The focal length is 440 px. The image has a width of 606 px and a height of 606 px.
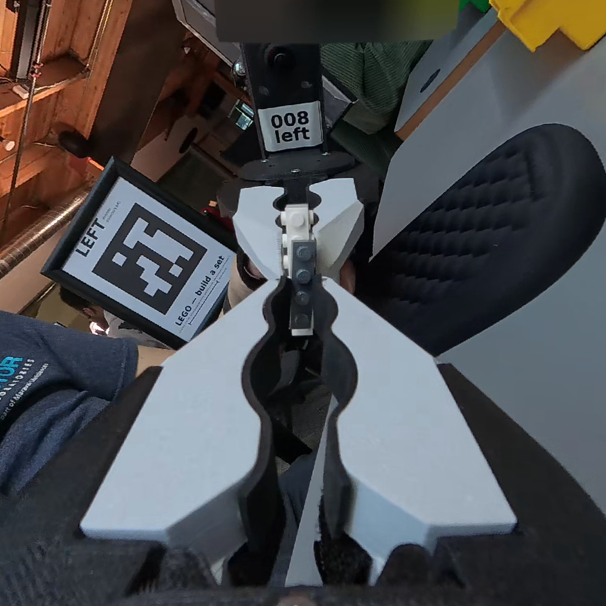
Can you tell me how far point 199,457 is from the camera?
2.90 inches

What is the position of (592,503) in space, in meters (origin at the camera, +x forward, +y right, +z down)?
(0.066, 0.044, 0.031)

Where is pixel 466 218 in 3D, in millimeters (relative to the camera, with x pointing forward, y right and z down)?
(244, 89, -46)

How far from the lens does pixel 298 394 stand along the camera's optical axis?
2.031 m

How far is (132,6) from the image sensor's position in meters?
4.824

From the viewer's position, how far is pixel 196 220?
0.826m

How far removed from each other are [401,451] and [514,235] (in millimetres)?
149

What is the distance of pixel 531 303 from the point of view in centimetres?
18.4

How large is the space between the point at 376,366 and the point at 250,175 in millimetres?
200

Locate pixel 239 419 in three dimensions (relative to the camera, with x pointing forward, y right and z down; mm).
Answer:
(81, -12, 22)

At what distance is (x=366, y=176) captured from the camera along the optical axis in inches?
9.93

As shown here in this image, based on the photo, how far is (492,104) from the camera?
14.60 inches

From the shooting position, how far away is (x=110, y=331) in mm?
1798

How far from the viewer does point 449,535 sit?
6.2 cm
